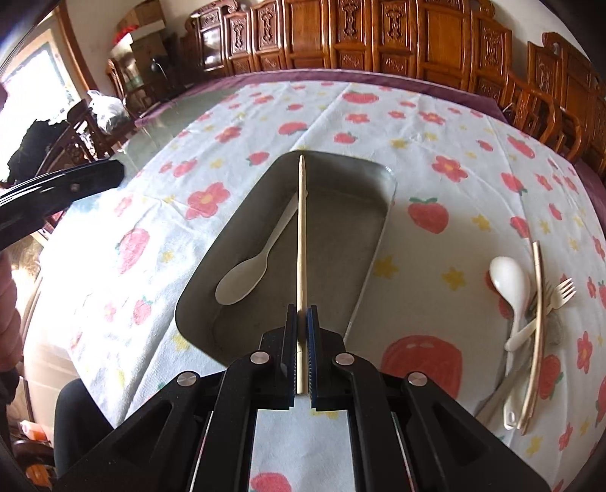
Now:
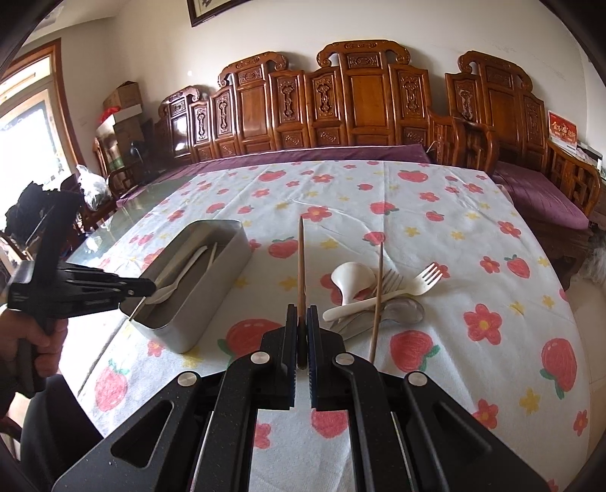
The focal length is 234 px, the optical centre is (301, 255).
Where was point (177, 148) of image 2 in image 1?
[207, 62]
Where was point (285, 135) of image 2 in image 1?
[342, 54]
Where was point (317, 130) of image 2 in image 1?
[382, 55]
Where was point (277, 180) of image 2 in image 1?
[372, 105]
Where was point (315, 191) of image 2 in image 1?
[433, 134]
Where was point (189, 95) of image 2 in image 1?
[225, 7]
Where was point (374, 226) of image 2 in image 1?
[515, 208]
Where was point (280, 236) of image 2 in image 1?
[418, 194]
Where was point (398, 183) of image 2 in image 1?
[513, 152]
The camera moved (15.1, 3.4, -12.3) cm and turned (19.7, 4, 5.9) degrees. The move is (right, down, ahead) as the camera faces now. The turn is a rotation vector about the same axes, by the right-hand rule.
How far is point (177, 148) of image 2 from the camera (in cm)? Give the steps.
In image 1: (207, 62)
Lens distortion: too large to triangulate
Estimated depth ≈ 156.2 cm
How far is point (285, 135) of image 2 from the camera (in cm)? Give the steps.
In image 1: (342, 54)
Lens distortion: too large to triangulate
Estimated depth ≈ 125.5 cm
